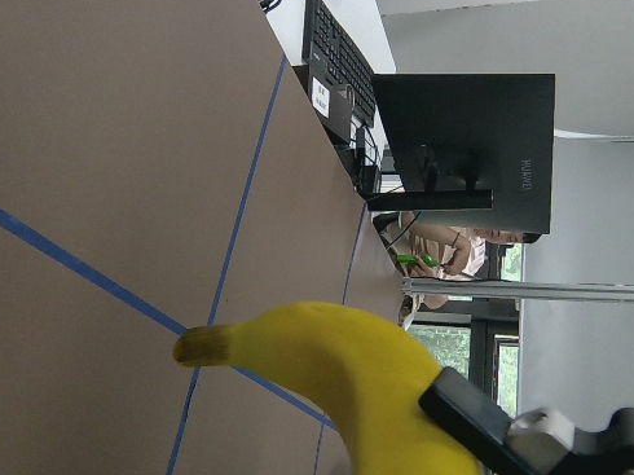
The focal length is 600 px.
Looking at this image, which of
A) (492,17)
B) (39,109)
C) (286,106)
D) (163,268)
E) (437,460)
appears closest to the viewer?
(437,460)

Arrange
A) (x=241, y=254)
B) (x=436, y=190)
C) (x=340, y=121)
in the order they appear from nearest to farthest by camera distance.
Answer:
(x=241, y=254) < (x=340, y=121) < (x=436, y=190)

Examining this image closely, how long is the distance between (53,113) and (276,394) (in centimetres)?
48.8

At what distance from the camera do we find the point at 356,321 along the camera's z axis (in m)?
0.251

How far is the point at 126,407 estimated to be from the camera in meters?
0.521

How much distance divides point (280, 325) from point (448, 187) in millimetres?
1081

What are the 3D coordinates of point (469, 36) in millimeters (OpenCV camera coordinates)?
(615, -812, 2369)

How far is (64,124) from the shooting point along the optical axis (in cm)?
44.5

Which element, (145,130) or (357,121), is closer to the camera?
(145,130)

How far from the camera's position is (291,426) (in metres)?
0.850

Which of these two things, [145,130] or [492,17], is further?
[492,17]

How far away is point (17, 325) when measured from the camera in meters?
0.415

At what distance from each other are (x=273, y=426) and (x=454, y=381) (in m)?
0.623

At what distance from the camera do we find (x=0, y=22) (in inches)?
15.42

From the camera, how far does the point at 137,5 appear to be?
51.5 centimetres

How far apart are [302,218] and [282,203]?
0.227 feet

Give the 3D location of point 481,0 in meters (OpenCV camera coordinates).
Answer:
(0.625, -0.899, 2.211)

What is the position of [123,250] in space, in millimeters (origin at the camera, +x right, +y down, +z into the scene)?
(-161, 10, 512)

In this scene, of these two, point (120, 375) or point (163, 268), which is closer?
point (120, 375)

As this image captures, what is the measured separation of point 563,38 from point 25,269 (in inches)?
92.45

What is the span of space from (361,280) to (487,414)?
934mm

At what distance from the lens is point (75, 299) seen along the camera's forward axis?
0.463m

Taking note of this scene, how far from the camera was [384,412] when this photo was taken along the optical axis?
0.211 meters
